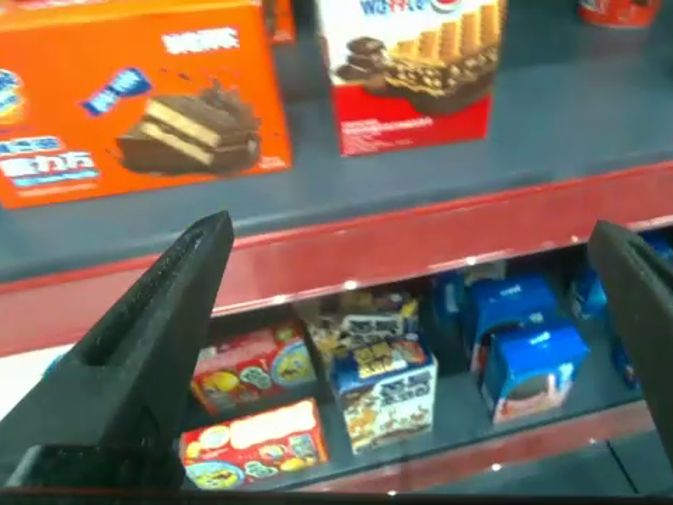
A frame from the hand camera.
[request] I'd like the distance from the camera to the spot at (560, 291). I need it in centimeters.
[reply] 69.0 cm
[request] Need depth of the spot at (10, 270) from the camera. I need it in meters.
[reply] 0.267 m
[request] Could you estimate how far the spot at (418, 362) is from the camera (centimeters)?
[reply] 48.2 cm
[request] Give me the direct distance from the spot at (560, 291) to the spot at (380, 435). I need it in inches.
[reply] 14.2 in
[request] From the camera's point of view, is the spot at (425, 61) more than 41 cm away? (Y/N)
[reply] N
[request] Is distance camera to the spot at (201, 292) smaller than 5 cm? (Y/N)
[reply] N
